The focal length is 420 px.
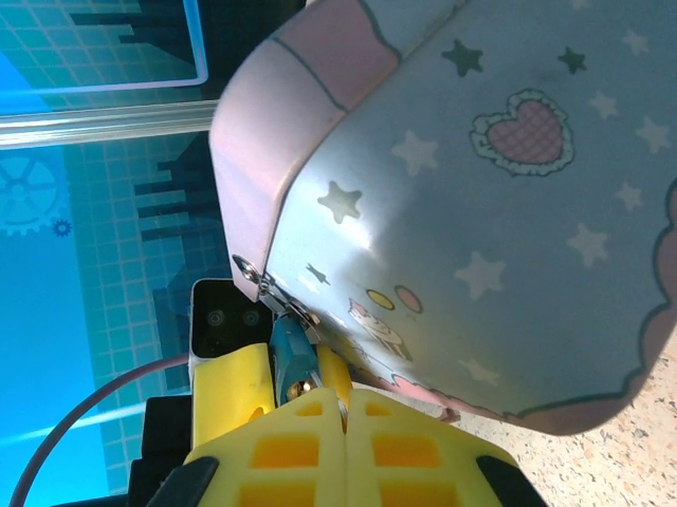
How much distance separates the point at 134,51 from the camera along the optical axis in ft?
1.970

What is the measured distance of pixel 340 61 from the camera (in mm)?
66

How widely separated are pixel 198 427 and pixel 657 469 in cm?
17.4

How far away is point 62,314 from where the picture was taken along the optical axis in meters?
0.684

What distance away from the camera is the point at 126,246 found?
0.722 metres

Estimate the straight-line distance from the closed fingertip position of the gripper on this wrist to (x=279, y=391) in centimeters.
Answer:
3.1

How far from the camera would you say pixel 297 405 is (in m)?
0.082

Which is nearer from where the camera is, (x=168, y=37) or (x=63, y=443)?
(x=168, y=37)

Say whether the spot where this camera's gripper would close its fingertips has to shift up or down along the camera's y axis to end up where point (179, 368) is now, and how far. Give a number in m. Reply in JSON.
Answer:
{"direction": "down", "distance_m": 0.156}

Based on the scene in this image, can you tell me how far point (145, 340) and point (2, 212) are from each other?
320 millimetres

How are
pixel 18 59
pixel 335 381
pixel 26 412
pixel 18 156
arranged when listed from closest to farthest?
pixel 335 381 < pixel 18 59 < pixel 26 412 < pixel 18 156

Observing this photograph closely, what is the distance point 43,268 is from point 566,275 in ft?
2.698

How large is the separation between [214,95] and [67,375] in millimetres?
541

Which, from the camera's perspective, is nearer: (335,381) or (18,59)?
(335,381)

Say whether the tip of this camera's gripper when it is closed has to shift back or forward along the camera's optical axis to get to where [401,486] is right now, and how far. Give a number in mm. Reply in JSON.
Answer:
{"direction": "back", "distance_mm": 35}

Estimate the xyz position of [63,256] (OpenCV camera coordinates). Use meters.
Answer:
(-0.470, -0.003, 0.698)

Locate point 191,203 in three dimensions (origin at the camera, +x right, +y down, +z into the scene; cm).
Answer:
(-27.1, -10.0, 75.8)

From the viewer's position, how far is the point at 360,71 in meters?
0.065

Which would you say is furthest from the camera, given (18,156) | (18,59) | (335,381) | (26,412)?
(18,156)

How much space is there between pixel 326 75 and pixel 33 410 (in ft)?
2.661

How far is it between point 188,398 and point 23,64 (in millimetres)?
645

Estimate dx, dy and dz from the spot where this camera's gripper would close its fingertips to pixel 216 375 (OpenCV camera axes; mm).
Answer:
(-41, 4, 41)

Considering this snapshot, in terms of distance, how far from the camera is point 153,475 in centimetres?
16.4

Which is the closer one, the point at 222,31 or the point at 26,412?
the point at 222,31

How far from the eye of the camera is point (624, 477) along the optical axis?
177 mm

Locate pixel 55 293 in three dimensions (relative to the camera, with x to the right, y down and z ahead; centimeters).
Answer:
(-47.7, 5.9, 68.7)

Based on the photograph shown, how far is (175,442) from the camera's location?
174 mm
